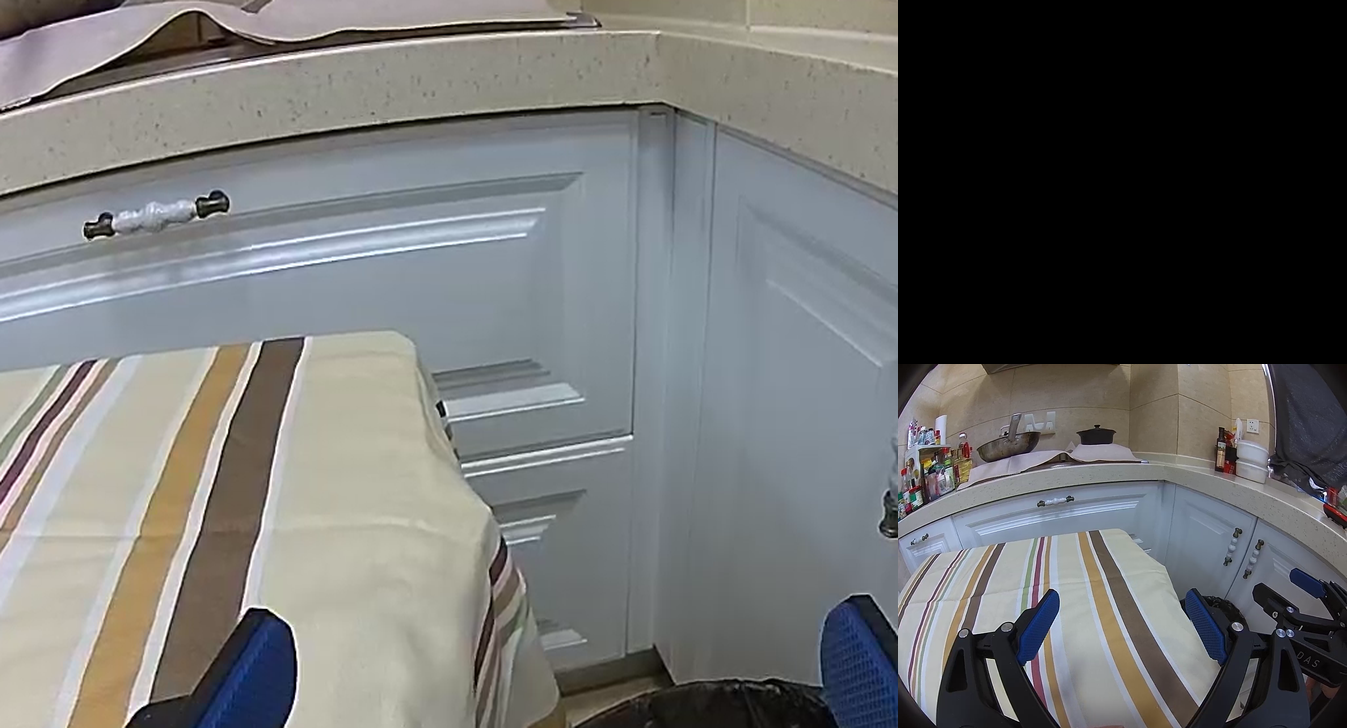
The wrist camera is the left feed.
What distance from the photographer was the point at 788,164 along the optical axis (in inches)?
18.66

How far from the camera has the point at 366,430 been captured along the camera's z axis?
423mm

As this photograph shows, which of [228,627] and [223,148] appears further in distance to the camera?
[223,148]

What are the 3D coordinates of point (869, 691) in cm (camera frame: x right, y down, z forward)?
(5.4, 4.3, 8.9)

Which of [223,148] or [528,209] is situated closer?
[223,148]

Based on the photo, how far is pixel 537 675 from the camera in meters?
0.41

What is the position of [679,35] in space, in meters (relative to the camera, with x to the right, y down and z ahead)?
(0.165, -0.248, 0.547)

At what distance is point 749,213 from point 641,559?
17.28 inches

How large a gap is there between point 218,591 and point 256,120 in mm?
374

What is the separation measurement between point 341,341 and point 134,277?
8.45 inches

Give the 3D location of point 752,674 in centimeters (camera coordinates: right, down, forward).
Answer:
(25.9, 27.0, 62.8)

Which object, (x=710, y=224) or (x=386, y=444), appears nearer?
(x=386, y=444)

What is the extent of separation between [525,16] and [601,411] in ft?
1.23

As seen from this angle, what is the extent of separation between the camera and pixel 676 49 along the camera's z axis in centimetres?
55.7

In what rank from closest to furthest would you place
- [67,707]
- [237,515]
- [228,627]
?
[67,707], [228,627], [237,515]

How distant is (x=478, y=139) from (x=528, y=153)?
4.2 cm

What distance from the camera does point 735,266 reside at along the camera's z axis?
57.9cm

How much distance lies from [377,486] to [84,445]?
0.626 feet

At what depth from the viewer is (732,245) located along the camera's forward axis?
0.58m

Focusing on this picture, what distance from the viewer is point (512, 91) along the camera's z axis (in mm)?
585

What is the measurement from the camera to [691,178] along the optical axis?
628mm

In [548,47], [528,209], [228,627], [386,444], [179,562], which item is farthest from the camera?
[528,209]

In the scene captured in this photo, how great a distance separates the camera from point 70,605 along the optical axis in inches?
12.15
